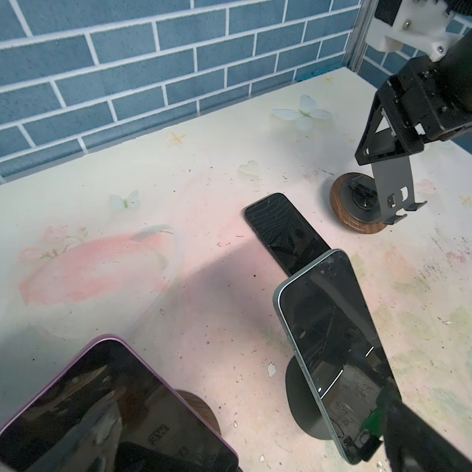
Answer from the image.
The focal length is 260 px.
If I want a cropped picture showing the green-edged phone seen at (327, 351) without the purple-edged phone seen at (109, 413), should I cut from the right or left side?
Left
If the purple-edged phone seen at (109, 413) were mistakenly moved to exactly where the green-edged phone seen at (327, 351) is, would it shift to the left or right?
Right
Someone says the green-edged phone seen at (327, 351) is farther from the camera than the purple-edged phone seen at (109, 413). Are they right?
Yes
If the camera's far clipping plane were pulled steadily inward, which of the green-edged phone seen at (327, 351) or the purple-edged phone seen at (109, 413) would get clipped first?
The green-edged phone
